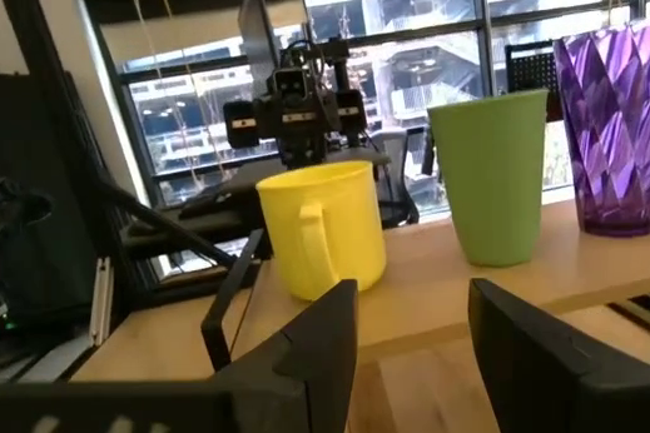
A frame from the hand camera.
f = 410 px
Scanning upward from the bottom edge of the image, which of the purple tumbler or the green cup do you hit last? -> the purple tumbler
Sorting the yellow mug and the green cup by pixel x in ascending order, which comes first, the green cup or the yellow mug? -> the yellow mug
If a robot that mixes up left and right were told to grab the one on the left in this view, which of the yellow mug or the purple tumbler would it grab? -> the purple tumbler
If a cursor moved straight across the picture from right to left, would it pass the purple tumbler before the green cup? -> yes
